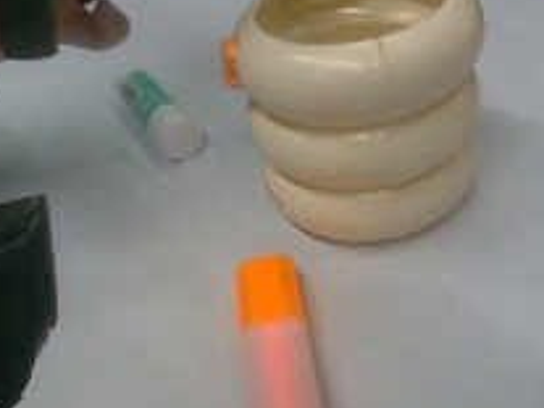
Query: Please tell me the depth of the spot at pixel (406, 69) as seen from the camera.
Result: ~19.8 centimeters
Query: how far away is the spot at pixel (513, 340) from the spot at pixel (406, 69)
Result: ~10.8 centimeters
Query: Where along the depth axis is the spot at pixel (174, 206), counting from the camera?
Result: ~30.9 centimeters
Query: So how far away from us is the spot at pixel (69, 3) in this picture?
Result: ~25.9 centimeters
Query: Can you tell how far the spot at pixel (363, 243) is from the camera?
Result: ~26.4 centimeters
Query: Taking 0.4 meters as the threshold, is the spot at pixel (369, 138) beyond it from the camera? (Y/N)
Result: N
